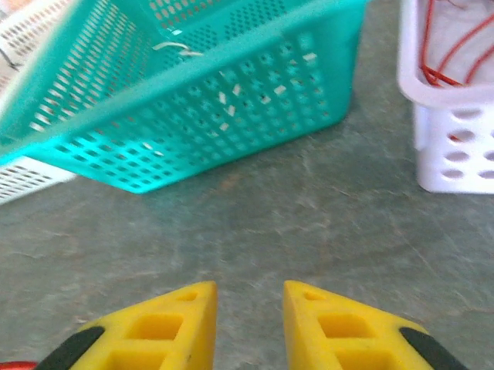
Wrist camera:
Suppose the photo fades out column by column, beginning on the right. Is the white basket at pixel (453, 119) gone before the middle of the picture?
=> Yes
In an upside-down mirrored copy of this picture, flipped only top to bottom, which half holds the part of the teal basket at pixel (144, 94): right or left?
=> Left
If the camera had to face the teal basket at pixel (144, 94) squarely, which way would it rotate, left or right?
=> Left
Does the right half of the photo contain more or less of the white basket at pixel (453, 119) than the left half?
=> More
